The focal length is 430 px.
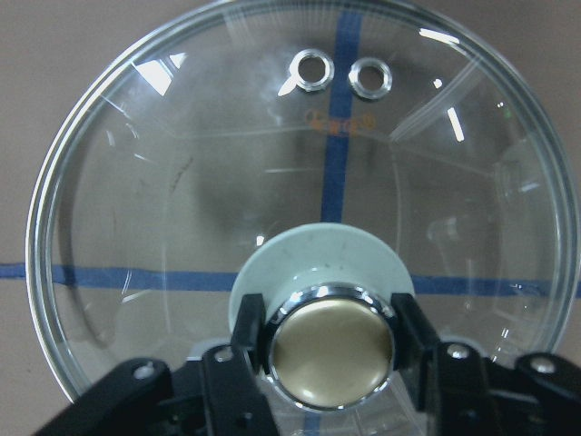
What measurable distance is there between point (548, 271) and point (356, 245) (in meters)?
0.121

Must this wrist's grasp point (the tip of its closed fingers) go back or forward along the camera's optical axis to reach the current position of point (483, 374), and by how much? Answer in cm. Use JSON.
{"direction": "back", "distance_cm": 5.8}

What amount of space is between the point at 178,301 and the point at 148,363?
4.04 inches

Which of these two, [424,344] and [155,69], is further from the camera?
[155,69]

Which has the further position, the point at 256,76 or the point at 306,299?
the point at 256,76

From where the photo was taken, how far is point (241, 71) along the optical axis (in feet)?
0.598

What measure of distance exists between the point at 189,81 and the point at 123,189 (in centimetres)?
5.6

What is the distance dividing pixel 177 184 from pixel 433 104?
121mm

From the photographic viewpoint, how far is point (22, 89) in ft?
0.593

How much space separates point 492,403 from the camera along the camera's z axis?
85 millimetres

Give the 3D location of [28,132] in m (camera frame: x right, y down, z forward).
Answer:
(-0.118, -0.037, 0.185)

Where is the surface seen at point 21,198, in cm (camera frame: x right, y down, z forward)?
(-12.6, -0.8, 19.2)

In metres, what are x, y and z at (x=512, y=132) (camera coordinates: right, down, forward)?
(0.099, -0.039, 0.195)

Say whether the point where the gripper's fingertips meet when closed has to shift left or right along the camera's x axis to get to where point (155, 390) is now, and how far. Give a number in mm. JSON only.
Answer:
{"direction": "left", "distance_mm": 45}

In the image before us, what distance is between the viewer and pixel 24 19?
17.4 centimetres

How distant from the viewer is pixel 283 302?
0.430 ft

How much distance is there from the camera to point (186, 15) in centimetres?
17.7

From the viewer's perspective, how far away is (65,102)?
18.3 cm

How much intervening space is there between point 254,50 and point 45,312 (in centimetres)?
14.7

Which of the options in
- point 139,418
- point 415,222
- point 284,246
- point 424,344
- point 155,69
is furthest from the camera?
point 415,222

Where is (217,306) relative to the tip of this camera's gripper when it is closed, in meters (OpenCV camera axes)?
(-0.051, 0.005, 0.049)

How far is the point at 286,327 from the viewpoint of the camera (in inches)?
4.94

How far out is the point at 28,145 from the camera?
0.187 meters

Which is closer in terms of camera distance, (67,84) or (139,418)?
(139,418)

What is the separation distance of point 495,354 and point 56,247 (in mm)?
217

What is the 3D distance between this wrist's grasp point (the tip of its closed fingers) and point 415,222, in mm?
73

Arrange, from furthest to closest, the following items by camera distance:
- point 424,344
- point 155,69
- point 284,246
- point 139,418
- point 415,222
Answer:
point 415,222
point 155,69
point 284,246
point 424,344
point 139,418
